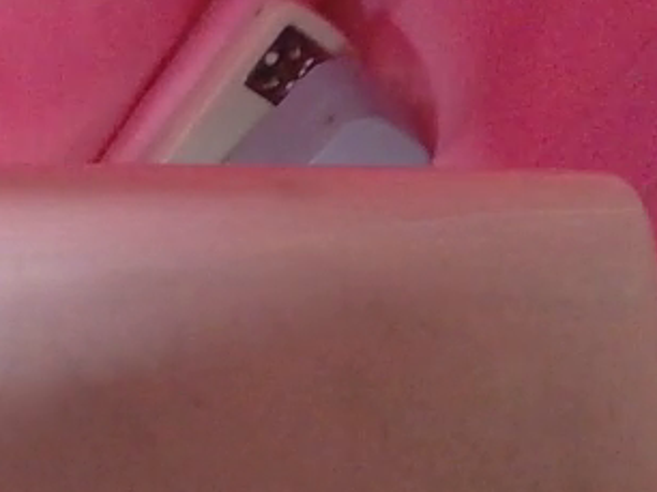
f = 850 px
From the viewpoint of this shot, is pixel (33, 203) under 8 centimeters away? Yes or no?
Yes
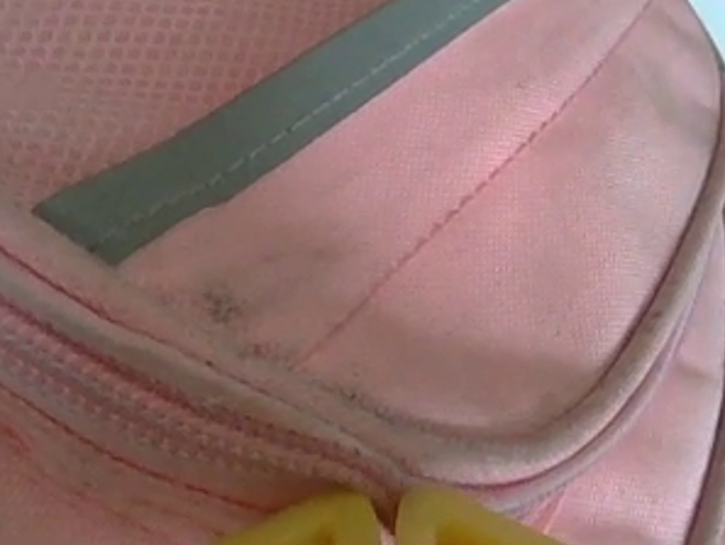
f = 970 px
From the viewpoint of this shot, is pixel (189, 465) under 5 centimeters away? Yes or no?
No
